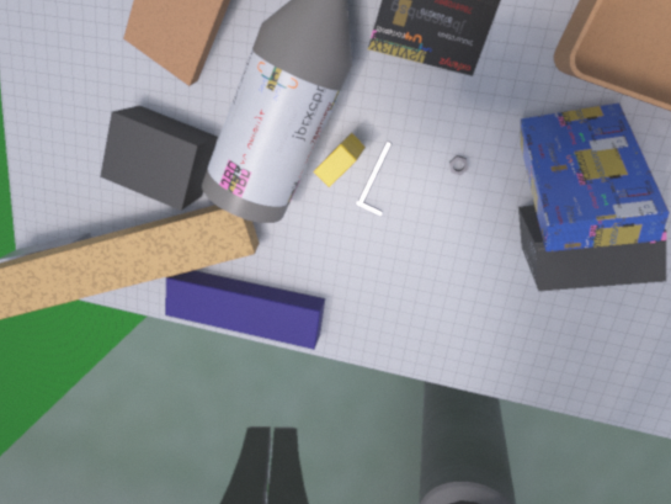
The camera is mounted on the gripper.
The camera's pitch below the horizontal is 66°.
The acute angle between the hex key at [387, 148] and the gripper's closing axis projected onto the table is 68°.
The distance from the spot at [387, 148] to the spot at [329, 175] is 6.0 cm.
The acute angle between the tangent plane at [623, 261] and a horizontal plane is 0°.
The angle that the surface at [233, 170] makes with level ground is 14°.
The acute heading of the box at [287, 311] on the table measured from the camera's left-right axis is 8°.
